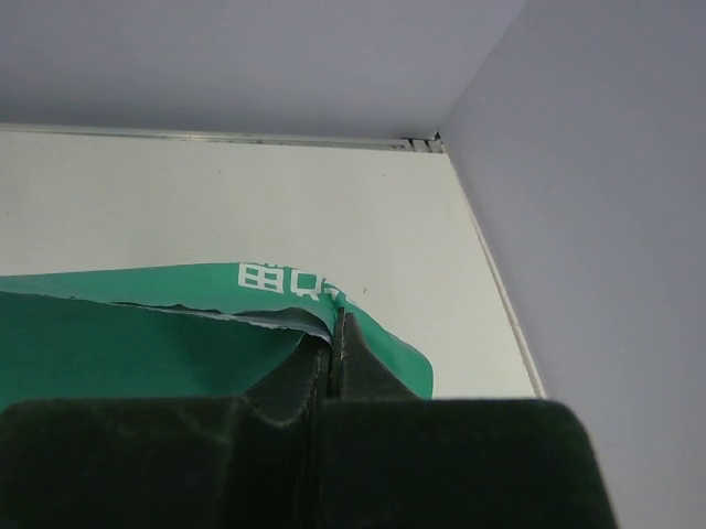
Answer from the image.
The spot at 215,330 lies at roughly 6 in from the camera.
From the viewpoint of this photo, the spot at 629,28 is 17 in away.
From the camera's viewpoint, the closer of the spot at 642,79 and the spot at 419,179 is the spot at 642,79.
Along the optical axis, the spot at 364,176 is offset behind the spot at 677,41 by 9 in.
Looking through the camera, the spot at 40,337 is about 5 in away.
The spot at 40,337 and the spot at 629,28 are 22 in apart.
